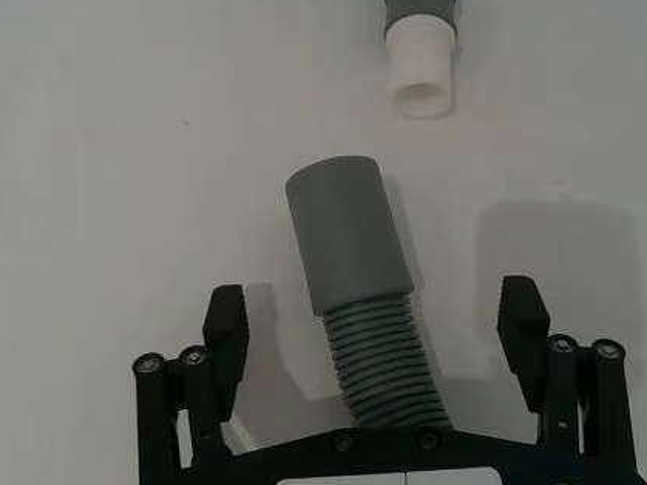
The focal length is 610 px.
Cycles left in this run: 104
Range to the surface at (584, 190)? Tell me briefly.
The camera is 0.183 meters from the surface at (584, 190).
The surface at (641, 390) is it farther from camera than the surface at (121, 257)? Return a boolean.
False
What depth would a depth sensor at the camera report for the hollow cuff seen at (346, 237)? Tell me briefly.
The camera is 0.163 meters from the hollow cuff seen at (346, 237).
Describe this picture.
An open black gripper is positioned over a grey corrugated hose on a pale surface, with a white hollow tube end nearby.
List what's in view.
A grey ribbed hose with a smooth end, a white tubular end piece on a grey part, and a black two-jaw gripper on a pale surface.
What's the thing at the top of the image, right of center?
a white hollow tube end
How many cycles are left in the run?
There are 104 cycles left.
